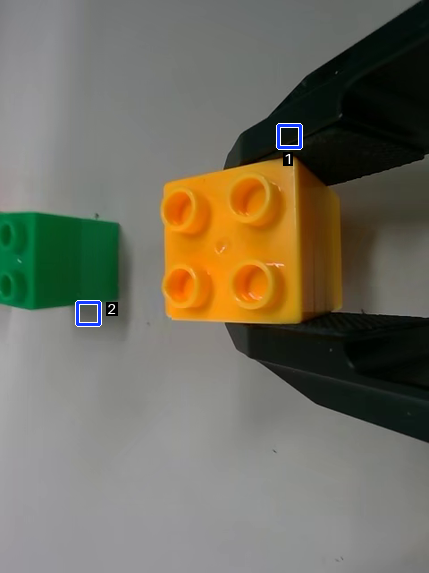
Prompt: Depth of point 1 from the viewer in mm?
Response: Approximately 67 mm.

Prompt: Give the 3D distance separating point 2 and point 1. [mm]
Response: Approximately 118 mm.

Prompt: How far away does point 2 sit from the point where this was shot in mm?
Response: Roughly 154 mm.

